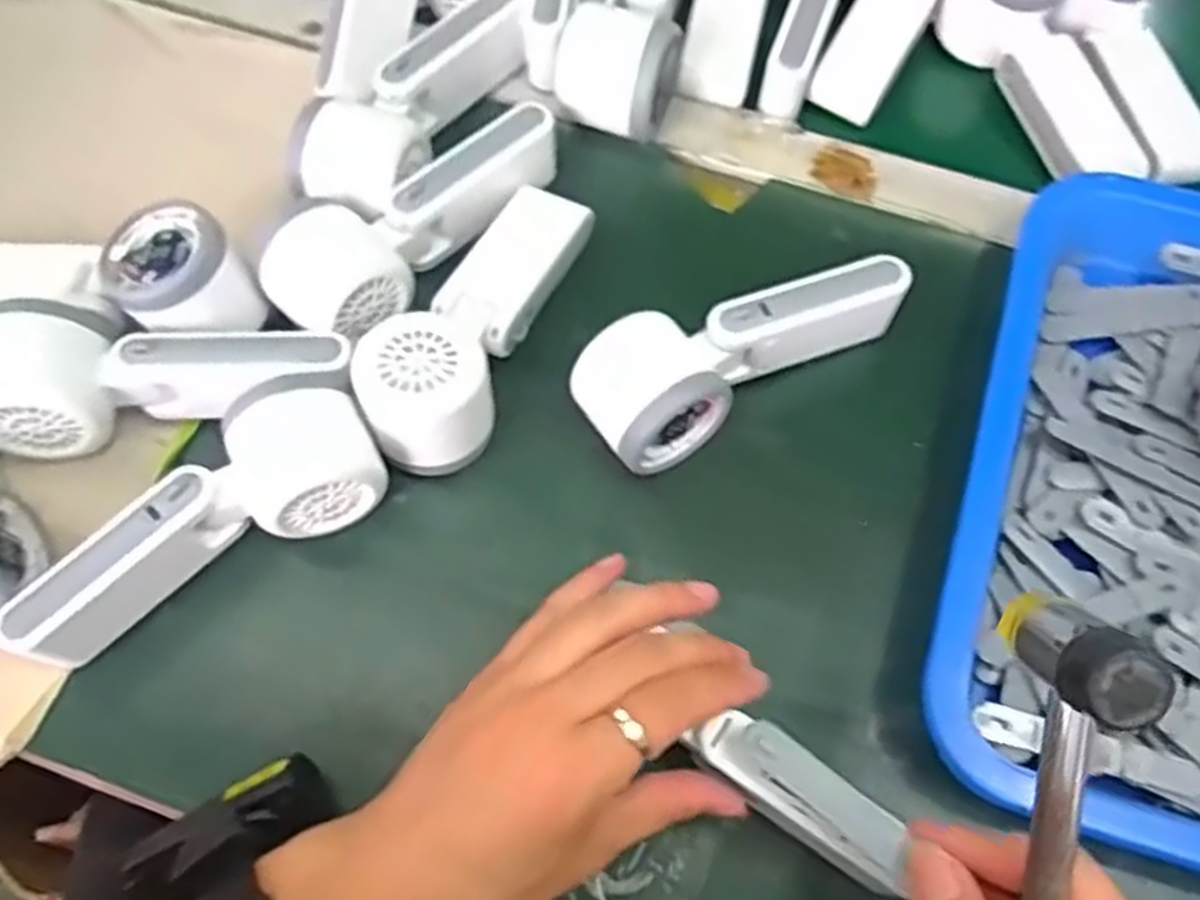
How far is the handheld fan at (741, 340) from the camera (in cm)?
42.0
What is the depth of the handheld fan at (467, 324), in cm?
42.0
